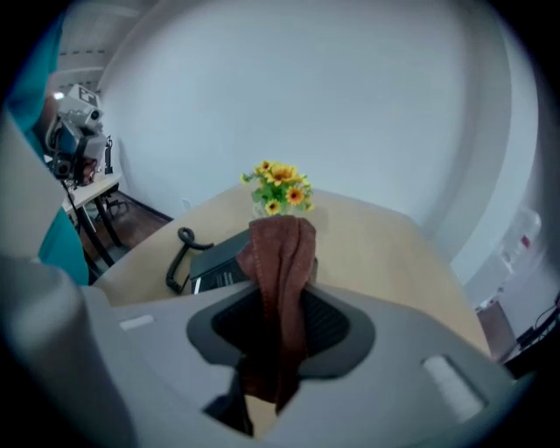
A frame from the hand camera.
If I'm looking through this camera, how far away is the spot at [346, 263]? 28.9 centimetres.
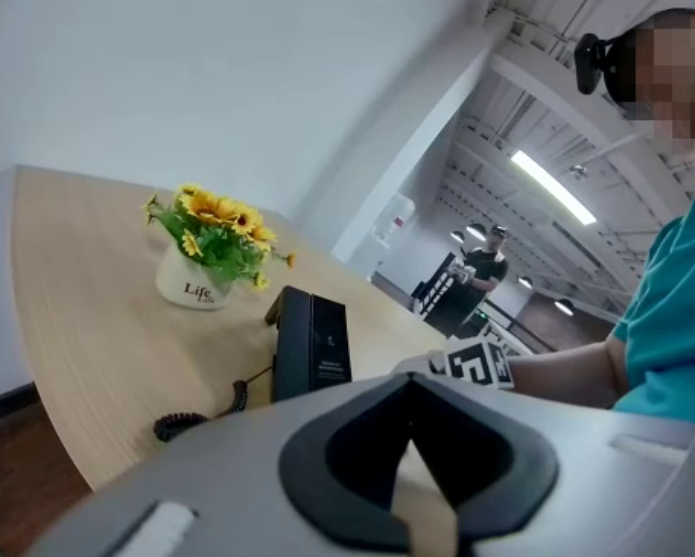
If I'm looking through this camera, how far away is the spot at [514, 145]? 222.7 centimetres.
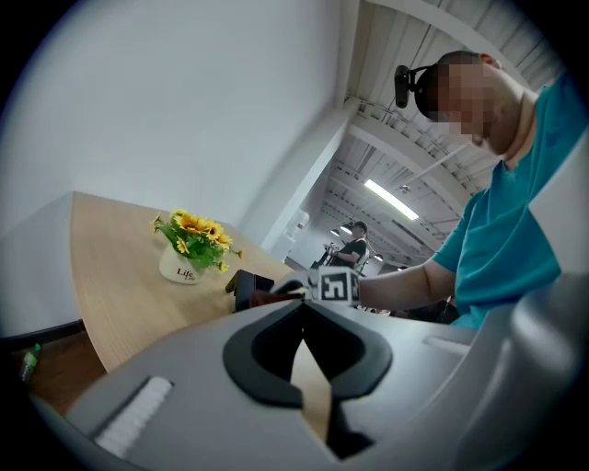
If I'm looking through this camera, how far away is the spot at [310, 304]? 9.7 centimetres.
